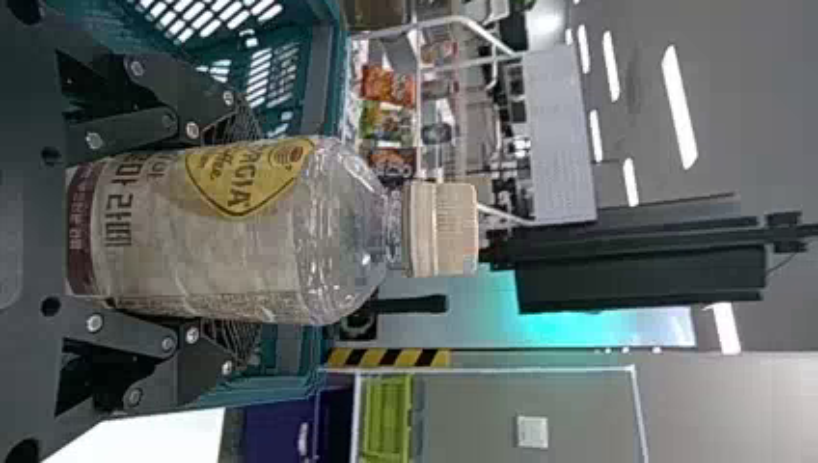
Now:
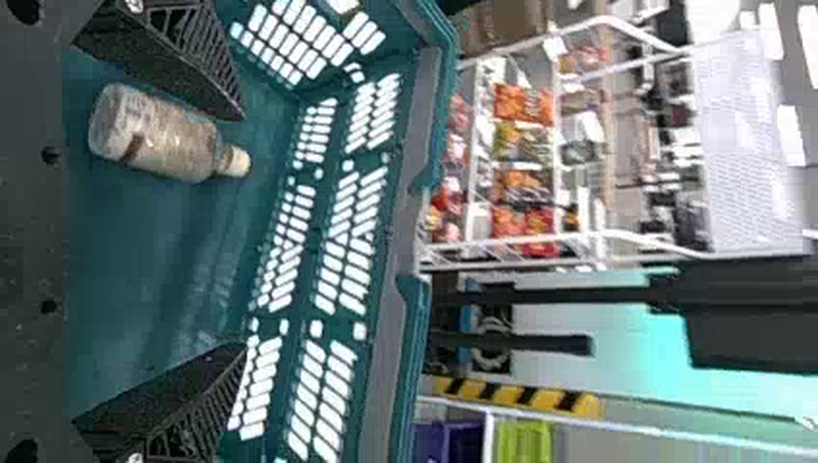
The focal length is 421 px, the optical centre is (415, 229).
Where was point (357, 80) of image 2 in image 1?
[251, 45]
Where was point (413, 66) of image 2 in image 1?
[308, 39]
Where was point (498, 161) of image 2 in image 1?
[365, 139]
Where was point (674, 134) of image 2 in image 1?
[513, 128]
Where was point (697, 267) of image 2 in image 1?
[525, 232]
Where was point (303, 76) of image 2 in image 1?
[195, 34]
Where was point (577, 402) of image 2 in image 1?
[433, 358]
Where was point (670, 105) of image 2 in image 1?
[510, 102]
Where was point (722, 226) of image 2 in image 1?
[543, 200]
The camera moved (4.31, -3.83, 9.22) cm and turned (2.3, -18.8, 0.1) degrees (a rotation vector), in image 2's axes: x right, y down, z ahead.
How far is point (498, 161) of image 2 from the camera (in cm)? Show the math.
Same point in image 1: (365, 139)
Lens distortion: small
With the camera's turn undone = (365, 139) rotated by (-2.3, 18.8, -0.1) degrees = (504, 155)
Shift in x = 504 - 498 = 6 px, too small to triangulate
Depth by eye ≈ 149.7 cm
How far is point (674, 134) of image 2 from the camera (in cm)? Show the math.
Same point in image 1: (513, 128)
Lens distortion: small
With the camera's turn undone = (513, 128) rotated by (-2.3, 18.8, -0.1) degrees = (675, 132)
Shift in y = 132 - 134 = -2 px, too small to triangulate
Depth by eye ≈ 588.5 cm
